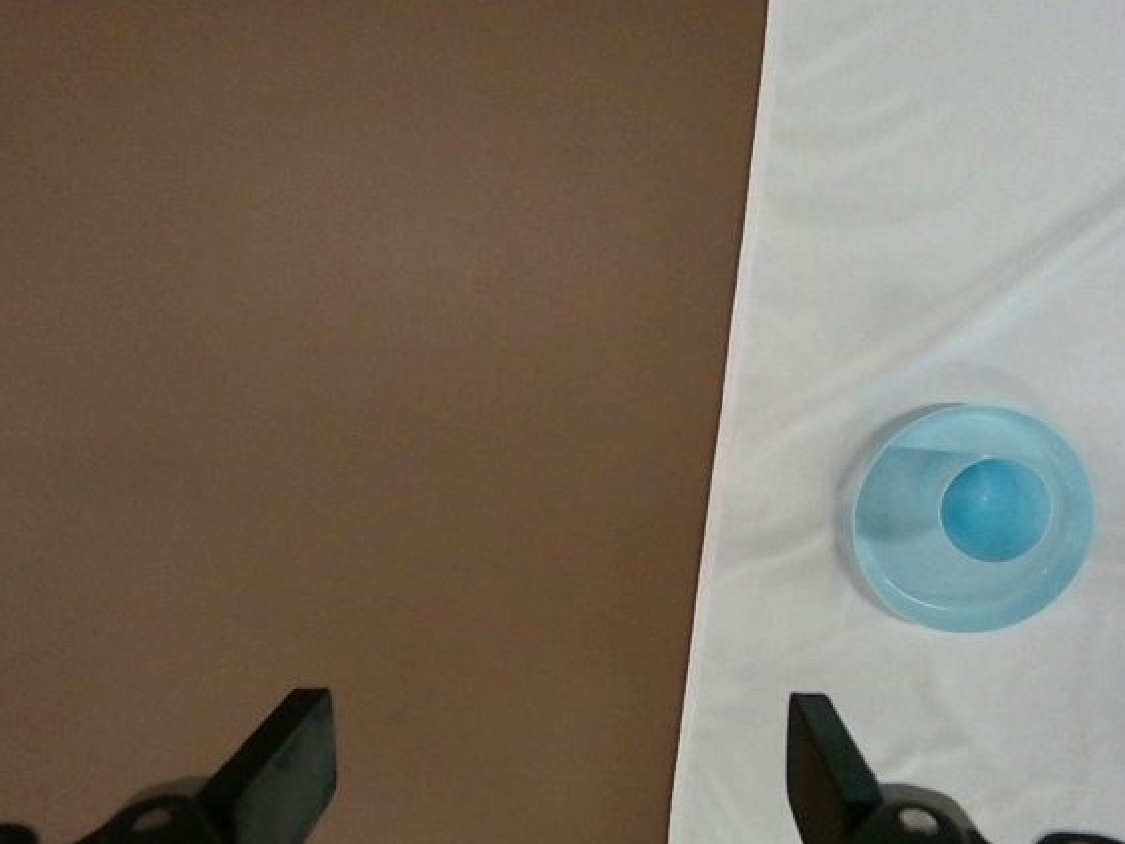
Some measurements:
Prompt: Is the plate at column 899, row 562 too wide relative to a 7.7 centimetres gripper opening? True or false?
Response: True.

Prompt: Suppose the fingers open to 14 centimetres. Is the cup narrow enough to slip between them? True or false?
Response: False.

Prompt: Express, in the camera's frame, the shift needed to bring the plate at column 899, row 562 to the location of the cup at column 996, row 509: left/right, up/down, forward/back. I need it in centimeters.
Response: Right by 6.8 centimetres, up by 4.5 centimetres and back by 2.2 centimetres.

